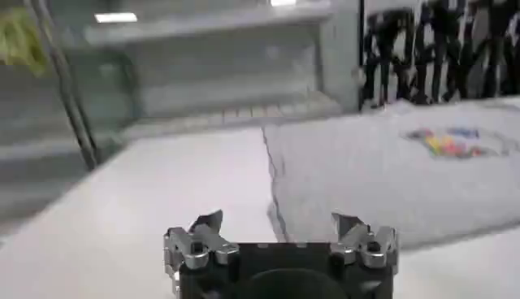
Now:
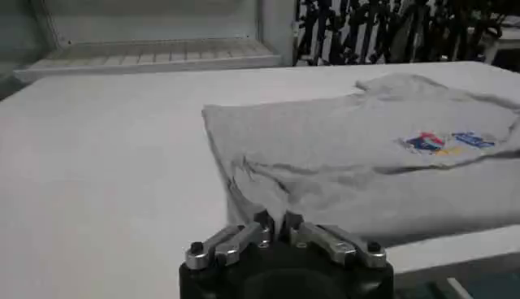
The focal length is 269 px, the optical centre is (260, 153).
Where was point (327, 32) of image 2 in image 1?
[390, 76]
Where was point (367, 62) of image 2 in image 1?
[439, 100]
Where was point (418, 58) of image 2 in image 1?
[503, 91]
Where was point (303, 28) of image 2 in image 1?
[365, 75]
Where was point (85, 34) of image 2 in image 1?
[166, 102]
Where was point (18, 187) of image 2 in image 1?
[116, 246]
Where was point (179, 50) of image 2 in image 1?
[245, 108]
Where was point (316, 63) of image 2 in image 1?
[382, 107]
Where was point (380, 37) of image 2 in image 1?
[452, 75]
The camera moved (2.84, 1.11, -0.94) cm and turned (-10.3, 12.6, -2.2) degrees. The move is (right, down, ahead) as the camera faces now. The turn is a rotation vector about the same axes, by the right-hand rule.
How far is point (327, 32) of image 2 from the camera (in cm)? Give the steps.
In image 1: (390, 76)
Lens distortion: small
Without the rotation = (390, 76) rotated by (10.3, -12.6, 2.2) degrees = (333, 33)
Shift in x = 333 - 327 = 6 px, too small to triangulate
Depth ~ 114.6 cm
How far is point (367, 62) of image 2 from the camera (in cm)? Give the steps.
In image 1: (439, 100)
Lens distortion: small
Without the rotation = (439, 100) rotated by (10.3, -12.6, 2.2) degrees = (372, 62)
Shift in x = 372 - 367 = 5 px, too small to triangulate
Depth ~ 137.1 cm
